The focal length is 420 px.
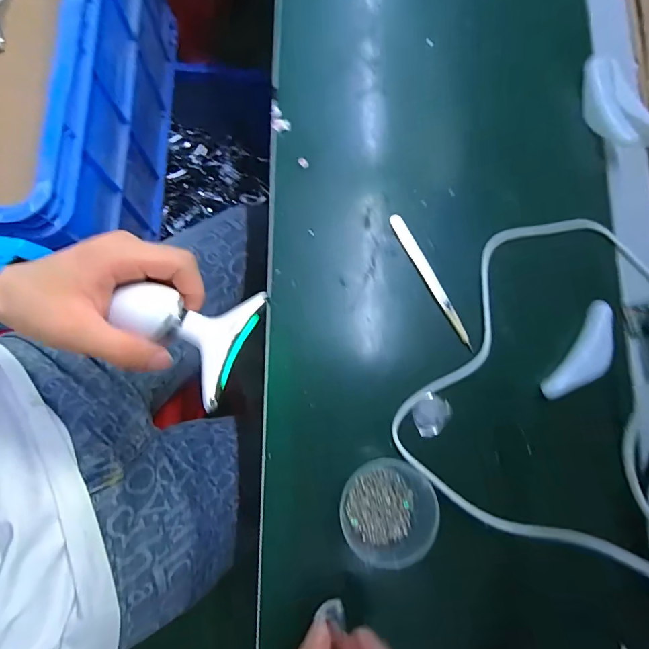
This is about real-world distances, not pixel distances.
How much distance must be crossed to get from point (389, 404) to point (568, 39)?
0.371 metres

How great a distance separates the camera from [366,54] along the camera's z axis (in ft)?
1.321

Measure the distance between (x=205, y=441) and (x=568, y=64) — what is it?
0.546 m

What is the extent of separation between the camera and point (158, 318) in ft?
0.873

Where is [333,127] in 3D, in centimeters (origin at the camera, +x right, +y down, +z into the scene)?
(0.8, -17.8, 38.2)

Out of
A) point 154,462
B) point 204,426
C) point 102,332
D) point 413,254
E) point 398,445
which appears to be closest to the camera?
point 102,332

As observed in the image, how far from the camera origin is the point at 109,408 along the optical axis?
0.425 meters

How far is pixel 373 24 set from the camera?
0.408 m

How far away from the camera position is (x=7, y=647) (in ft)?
1.061

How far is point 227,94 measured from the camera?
88.8 centimetres

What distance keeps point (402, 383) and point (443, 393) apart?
33 millimetres

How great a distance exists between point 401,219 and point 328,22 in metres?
0.210

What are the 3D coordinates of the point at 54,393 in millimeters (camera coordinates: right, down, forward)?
(-262, 67, 409)

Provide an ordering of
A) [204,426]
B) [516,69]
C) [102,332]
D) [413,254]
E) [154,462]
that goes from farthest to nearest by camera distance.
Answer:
1. [204,426]
2. [154,462]
3. [516,69]
4. [413,254]
5. [102,332]

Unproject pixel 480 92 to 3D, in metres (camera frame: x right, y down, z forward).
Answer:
(0.147, -0.218, 0.396)

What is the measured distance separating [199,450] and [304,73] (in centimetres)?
41.7

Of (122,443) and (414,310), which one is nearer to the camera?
(414,310)

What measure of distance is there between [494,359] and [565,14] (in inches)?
12.77

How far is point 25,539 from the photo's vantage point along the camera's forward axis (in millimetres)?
331

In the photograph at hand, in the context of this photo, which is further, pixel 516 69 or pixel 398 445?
pixel 516 69

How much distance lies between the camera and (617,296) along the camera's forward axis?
1.175 feet

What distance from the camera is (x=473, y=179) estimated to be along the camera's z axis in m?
0.382
